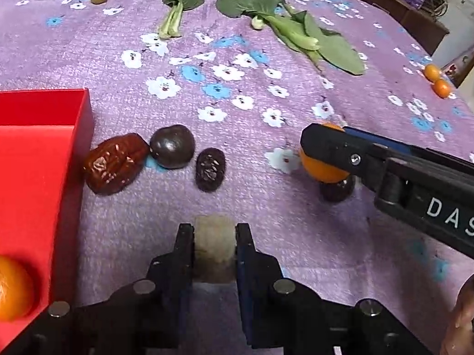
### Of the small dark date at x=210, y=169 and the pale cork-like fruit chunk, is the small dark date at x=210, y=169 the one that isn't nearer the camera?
yes

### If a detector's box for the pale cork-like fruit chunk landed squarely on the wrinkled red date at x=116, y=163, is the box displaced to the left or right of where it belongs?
left

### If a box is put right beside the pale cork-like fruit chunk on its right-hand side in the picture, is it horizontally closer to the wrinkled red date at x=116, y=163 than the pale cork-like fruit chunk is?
no

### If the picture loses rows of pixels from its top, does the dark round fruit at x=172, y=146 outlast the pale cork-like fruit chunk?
no

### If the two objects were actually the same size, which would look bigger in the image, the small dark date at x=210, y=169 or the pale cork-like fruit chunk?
the pale cork-like fruit chunk

